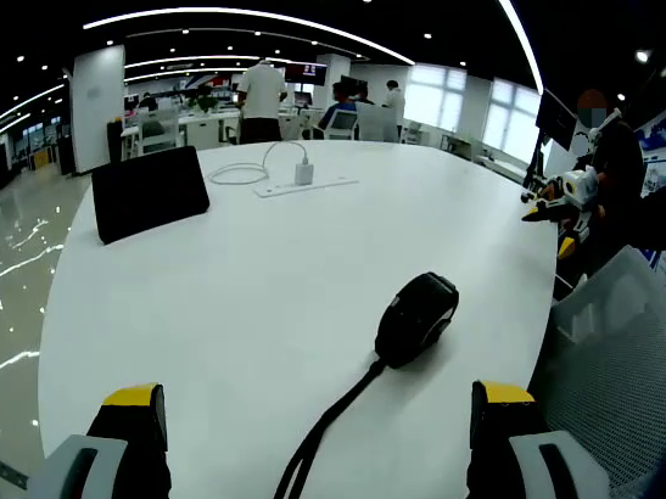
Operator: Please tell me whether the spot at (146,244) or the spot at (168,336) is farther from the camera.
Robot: the spot at (146,244)
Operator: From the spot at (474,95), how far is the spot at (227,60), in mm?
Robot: 6124 mm
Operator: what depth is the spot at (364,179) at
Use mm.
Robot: 728 mm
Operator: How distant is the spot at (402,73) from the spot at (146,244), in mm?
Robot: 7150 mm
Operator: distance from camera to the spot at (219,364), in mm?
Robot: 209 mm
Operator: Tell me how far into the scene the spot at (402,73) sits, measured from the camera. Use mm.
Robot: 5412 mm
